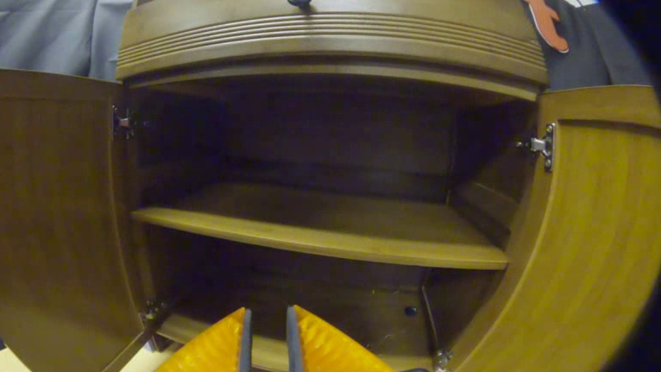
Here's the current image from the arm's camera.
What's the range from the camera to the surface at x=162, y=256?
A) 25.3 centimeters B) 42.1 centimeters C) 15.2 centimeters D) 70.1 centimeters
B

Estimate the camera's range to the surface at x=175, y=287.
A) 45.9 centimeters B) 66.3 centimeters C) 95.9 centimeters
A

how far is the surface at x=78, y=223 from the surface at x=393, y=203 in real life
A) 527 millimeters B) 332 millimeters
A

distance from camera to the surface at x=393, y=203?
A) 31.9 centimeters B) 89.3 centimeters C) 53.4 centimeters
C

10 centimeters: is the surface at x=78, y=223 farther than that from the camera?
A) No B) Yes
B

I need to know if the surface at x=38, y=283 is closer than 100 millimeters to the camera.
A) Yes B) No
B

